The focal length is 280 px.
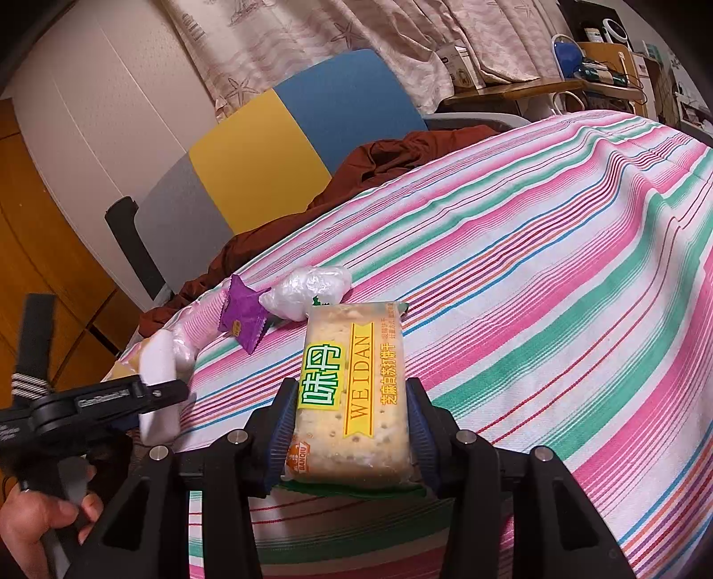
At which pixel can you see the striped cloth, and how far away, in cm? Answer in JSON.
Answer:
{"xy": [557, 290], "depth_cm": 11.9}

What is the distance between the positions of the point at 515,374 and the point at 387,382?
0.06 meters

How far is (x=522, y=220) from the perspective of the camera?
170mm

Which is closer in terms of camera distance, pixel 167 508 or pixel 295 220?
pixel 167 508

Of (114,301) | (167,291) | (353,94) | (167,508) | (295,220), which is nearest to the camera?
(167,508)

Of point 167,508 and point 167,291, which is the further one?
point 167,291

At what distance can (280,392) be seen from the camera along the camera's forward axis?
0.10m

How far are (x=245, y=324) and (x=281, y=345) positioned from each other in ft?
0.13

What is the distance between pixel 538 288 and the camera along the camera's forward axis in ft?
0.42

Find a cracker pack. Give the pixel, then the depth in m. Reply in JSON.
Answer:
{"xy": [352, 392], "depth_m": 0.109}

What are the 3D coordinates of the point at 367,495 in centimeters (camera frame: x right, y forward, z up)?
(0.7, 8.7, -6.9)

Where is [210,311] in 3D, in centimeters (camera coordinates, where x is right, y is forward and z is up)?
(-14.3, 25.5, 0.1)

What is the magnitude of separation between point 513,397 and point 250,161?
36.26 inches

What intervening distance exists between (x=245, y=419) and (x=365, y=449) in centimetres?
10.8

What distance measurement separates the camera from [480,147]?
30.7 centimetres

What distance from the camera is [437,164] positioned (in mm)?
321

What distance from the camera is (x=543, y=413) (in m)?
0.09

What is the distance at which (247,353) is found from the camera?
0.22 m

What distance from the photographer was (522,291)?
13.2 cm
